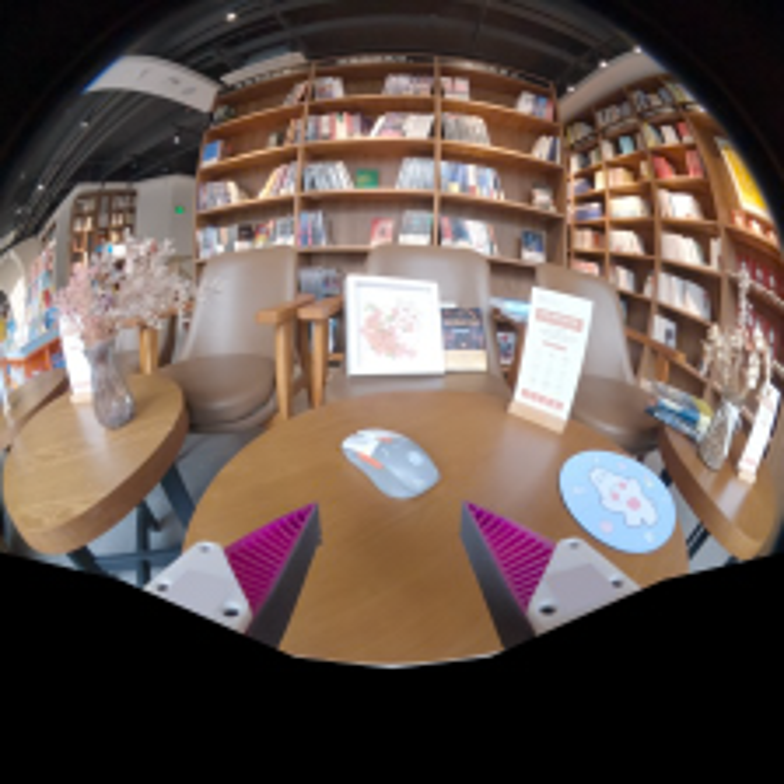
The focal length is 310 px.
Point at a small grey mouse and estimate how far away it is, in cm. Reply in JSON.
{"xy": [390, 460], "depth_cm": 32.6}
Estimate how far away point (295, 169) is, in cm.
148.4
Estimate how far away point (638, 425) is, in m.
0.65
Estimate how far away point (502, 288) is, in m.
2.02
